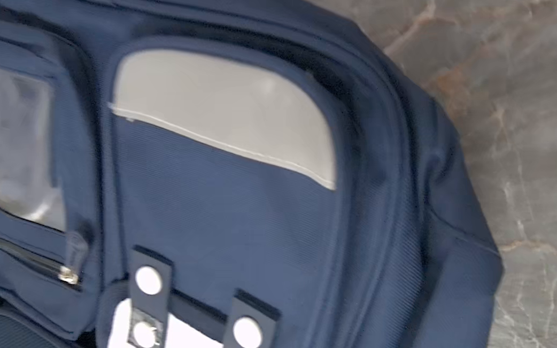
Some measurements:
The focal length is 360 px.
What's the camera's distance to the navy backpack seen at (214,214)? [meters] 0.154 meters
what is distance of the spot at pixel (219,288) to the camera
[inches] 6.3 inches
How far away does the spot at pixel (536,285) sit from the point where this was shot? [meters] 0.146 meters
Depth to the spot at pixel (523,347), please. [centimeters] 15.0 centimeters
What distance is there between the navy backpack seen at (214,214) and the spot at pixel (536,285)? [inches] 5.5 inches
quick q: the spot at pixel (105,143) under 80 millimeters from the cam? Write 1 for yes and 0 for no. 0
